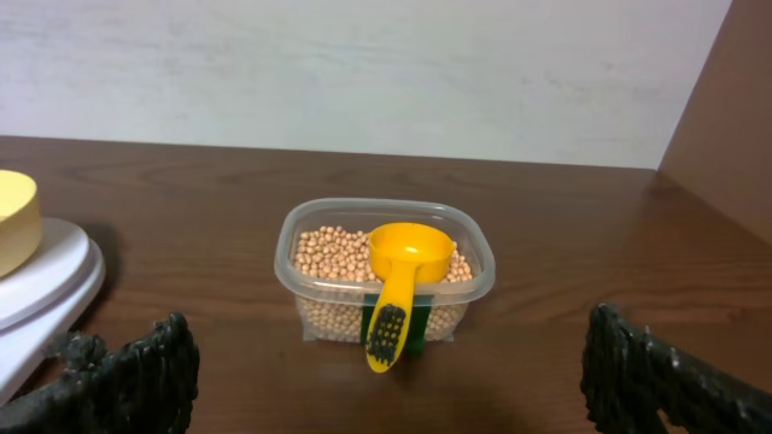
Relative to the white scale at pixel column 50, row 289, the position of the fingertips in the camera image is lower.
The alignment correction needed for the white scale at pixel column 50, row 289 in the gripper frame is 23.7 cm to the left and 9.2 cm down.
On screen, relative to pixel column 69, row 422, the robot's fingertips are higher.
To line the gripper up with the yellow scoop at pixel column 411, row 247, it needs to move 2.2 cm to the right.
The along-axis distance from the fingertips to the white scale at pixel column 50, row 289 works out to 15.5 cm.
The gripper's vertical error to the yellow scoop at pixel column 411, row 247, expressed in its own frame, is 8.1 cm down.
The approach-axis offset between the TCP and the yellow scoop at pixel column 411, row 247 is 19.9 cm.
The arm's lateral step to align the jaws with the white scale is 23.7 cm to the left.
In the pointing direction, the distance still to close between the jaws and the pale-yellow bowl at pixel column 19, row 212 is 17.1 cm.
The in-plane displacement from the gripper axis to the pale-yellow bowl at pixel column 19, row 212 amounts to 25.2 cm to the left and 3.9 cm down.
